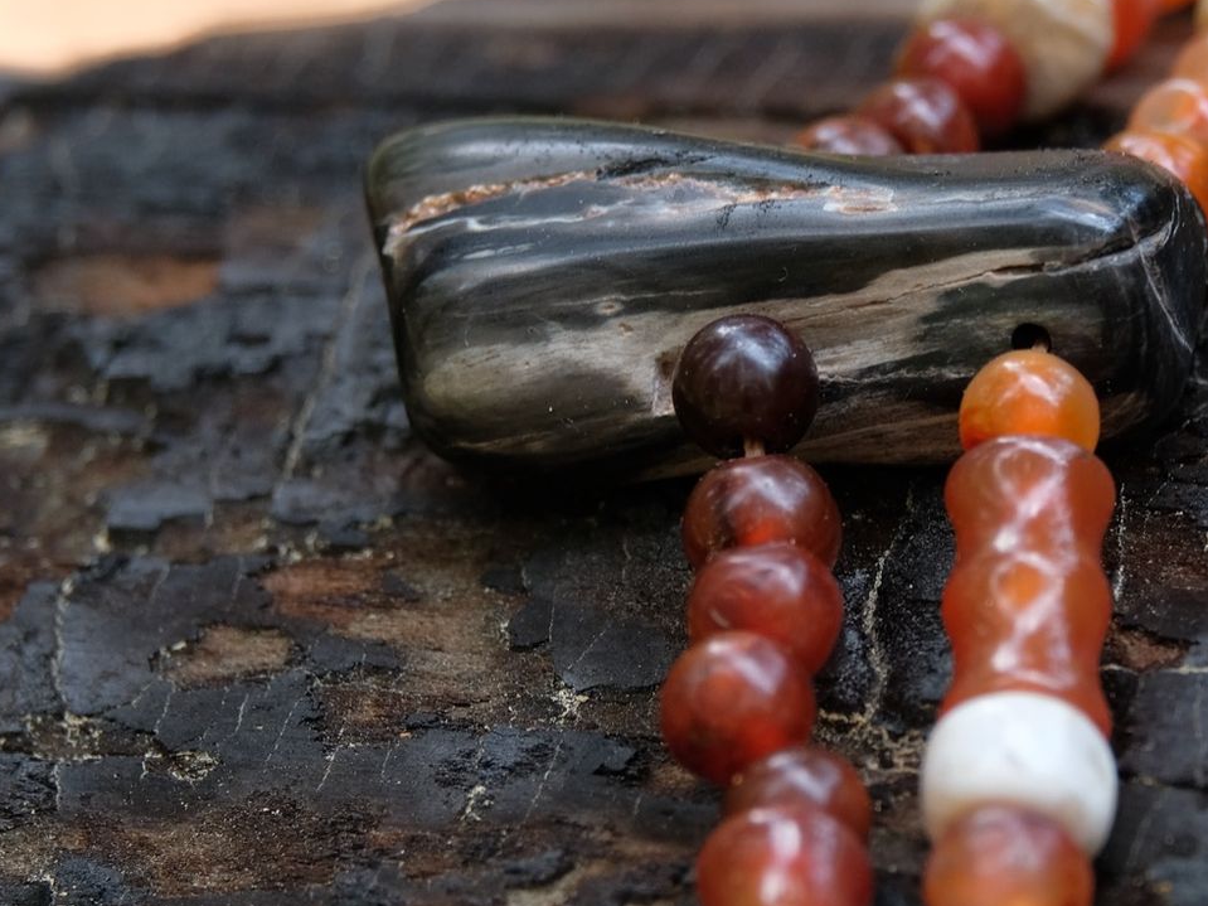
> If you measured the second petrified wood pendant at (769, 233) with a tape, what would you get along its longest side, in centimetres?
roughly 3.3 centimetres
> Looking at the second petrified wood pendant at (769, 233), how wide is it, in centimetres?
roughly 1.2 centimetres
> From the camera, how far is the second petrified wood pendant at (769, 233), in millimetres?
roughly 138 millimetres
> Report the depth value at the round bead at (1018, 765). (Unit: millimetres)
roughly 120 millimetres
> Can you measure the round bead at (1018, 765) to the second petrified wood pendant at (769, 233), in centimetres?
roughly 2.8 centimetres
